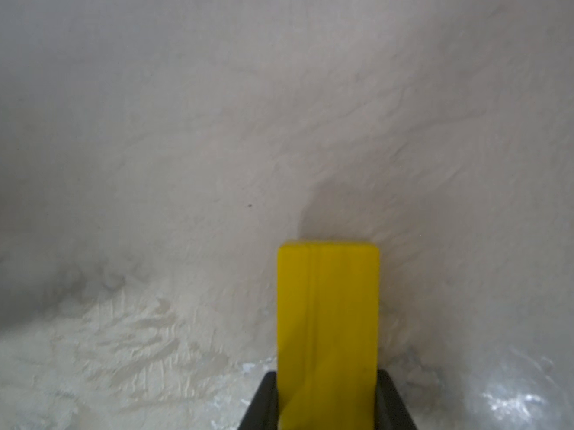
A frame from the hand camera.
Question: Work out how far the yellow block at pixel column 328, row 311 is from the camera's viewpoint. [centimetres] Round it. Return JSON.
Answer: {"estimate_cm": 8}

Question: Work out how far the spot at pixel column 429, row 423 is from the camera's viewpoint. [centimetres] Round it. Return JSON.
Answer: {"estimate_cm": 9}

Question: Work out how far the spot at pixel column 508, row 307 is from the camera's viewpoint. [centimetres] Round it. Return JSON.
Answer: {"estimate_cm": 8}

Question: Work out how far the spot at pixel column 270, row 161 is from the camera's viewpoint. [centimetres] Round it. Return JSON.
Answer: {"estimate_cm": 11}

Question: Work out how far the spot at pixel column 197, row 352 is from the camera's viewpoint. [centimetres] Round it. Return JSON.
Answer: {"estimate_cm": 12}

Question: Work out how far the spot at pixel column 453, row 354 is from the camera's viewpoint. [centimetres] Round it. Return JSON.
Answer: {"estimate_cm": 8}

